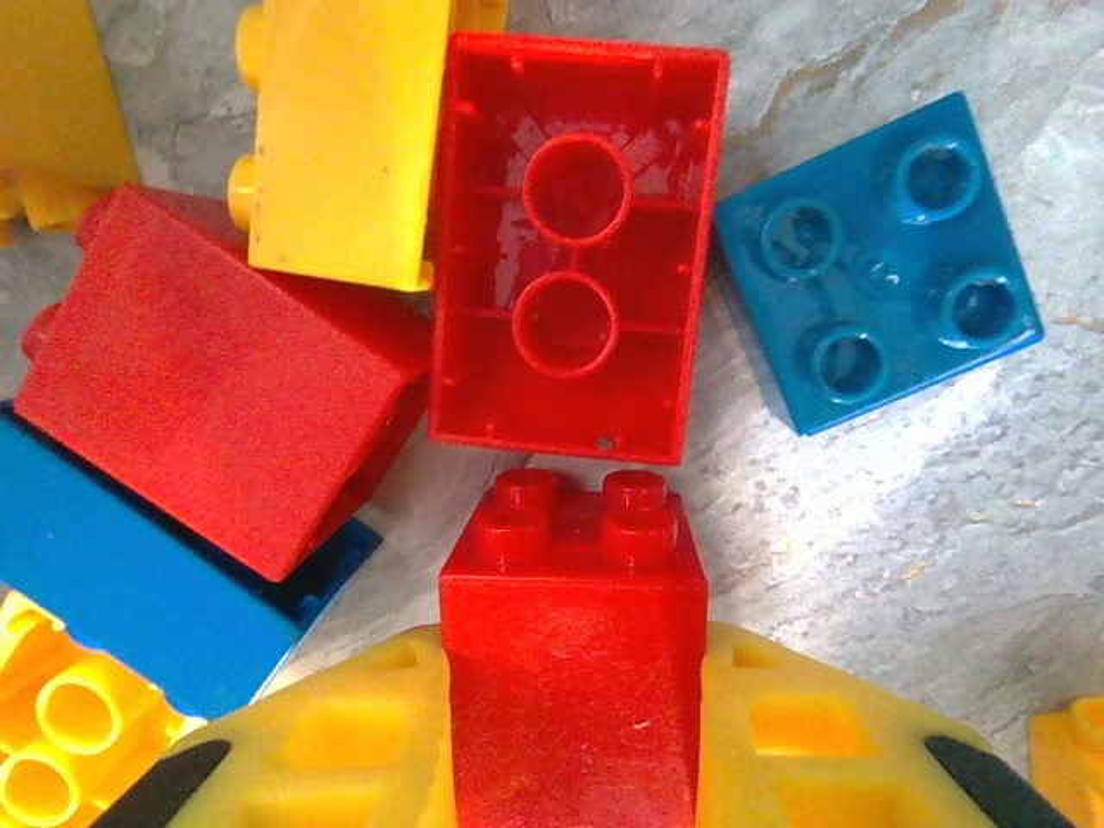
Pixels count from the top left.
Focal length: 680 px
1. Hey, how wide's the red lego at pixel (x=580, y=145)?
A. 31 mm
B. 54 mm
A
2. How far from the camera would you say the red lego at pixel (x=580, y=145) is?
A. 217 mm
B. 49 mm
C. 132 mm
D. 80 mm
D
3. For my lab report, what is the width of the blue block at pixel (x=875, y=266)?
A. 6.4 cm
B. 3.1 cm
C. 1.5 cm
B
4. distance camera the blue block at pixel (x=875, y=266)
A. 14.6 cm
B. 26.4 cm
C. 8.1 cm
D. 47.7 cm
C
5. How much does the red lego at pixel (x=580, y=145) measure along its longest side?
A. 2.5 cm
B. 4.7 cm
B
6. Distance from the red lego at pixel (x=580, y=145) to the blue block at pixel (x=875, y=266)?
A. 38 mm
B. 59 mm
A
